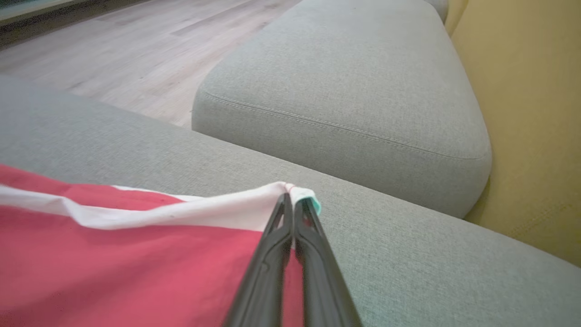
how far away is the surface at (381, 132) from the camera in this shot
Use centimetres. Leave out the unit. 35.5
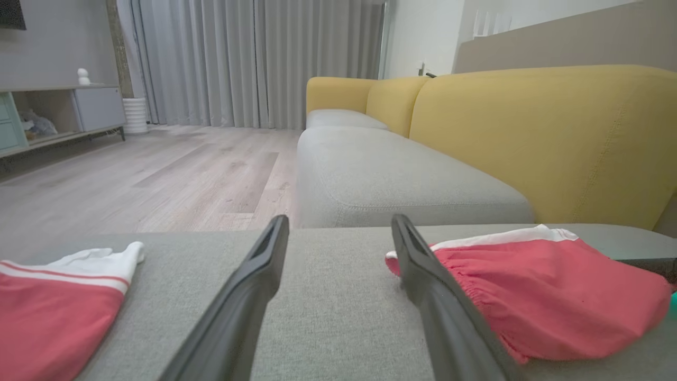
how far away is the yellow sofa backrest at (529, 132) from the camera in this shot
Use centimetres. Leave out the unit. 73.6
